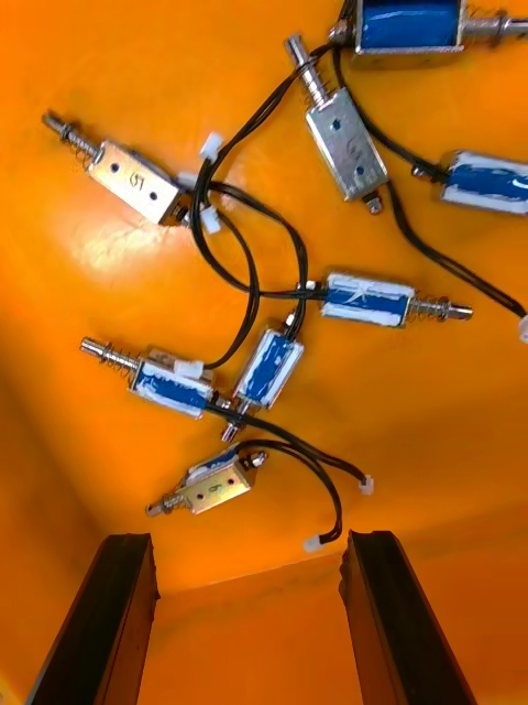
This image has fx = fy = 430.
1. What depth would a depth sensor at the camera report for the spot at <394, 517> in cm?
Approx. 18.5 centimetres
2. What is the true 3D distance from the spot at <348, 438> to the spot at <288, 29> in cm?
Approx. 14.7 centimetres
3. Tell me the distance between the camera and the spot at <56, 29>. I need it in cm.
Approx. 14.0 centimetres
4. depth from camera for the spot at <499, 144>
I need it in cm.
Approx. 13.8 centimetres
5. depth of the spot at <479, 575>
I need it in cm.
Approx. 16.1 centimetres
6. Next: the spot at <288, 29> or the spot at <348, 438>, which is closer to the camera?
The spot at <288, 29>
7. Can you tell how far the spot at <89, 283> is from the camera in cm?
Approx. 16.6 centimetres
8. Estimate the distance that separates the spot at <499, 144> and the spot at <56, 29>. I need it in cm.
Approx. 14.9 centimetres
